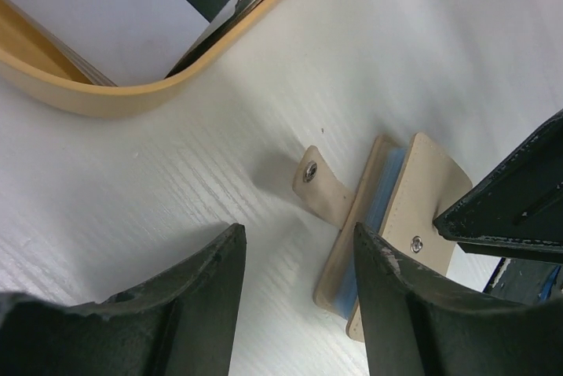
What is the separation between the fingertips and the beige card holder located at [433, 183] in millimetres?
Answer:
about 81mm
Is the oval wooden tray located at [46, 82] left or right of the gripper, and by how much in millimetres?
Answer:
63mm left
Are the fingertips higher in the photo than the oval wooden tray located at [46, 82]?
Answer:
no
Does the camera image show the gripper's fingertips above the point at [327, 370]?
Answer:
yes
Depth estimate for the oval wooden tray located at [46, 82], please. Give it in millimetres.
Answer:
about 85mm
